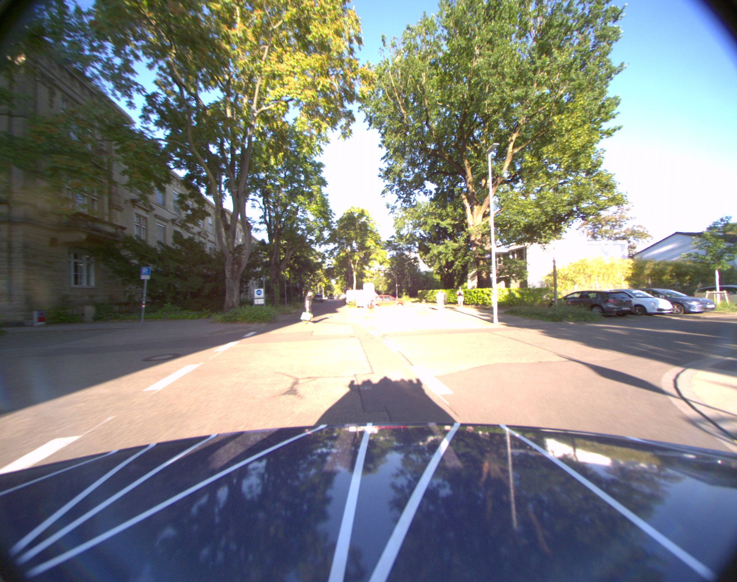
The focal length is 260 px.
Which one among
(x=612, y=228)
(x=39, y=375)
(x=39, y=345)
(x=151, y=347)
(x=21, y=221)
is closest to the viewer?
(x=39, y=375)

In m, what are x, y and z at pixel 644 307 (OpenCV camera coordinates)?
(15.00, 0.72, 14.16)

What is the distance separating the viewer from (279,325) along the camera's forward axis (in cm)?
1569

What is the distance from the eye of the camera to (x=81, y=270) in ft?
60.2

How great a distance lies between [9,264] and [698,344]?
30697 millimetres

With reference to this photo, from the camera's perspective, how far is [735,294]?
16.5m

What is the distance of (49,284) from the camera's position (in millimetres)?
15811

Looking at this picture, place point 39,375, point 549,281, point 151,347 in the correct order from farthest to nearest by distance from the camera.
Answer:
point 549,281
point 151,347
point 39,375

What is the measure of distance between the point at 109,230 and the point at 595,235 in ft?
215

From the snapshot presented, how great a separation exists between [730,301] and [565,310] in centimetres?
1327

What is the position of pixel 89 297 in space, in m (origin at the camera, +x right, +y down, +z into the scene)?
(-20.04, 0.24, 18.46)

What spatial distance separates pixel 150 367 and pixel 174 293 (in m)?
15.1

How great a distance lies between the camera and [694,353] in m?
6.66

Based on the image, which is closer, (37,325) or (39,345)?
(39,345)

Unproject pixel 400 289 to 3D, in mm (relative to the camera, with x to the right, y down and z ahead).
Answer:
(7051, -992, 59250)

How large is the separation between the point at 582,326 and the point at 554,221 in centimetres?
541

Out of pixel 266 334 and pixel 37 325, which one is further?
pixel 37 325

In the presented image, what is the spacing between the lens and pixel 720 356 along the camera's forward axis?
249 inches

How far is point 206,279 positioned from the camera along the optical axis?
22029 mm

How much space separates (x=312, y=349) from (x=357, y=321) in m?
9.51

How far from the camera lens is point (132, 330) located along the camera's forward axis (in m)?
13.4

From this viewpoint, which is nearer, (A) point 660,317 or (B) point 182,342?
(B) point 182,342

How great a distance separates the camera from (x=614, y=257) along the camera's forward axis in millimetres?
20923
